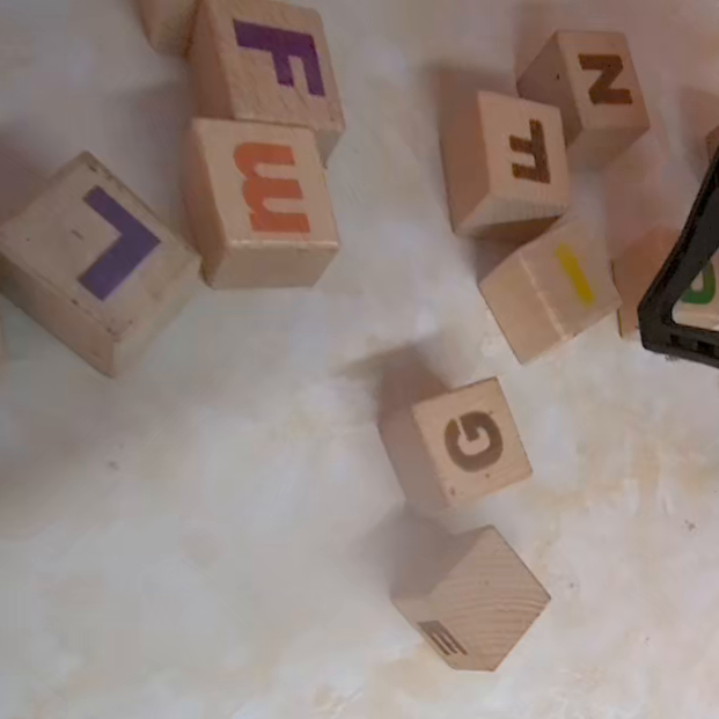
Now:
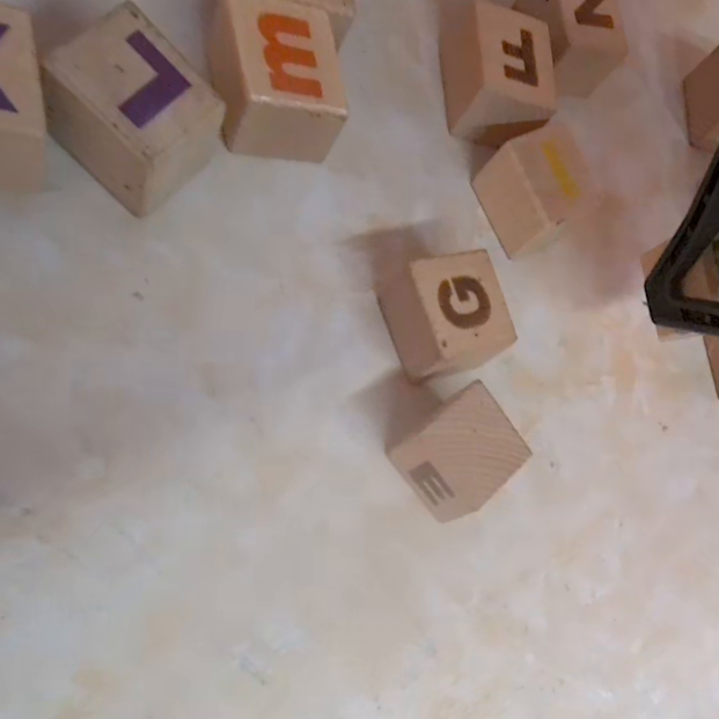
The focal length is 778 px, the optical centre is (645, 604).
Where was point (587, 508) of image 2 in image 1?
[610, 628]
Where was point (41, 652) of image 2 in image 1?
out of view
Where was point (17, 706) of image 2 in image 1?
out of view
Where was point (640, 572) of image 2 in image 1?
[668, 688]
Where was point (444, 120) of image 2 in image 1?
[446, 218]
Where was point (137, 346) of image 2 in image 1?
[114, 523]
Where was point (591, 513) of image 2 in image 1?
[614, 632]
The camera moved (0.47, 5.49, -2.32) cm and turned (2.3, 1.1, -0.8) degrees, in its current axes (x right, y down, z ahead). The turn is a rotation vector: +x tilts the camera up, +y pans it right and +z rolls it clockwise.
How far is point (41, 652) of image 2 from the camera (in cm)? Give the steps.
Match in image 1: out of view, so can't triangulate
Depth by eye ≈ 20.3 cm
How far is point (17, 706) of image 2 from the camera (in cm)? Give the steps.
Match in image 1: out of view, so can't triangulate
Depth by eye ≈ 19.9 cm
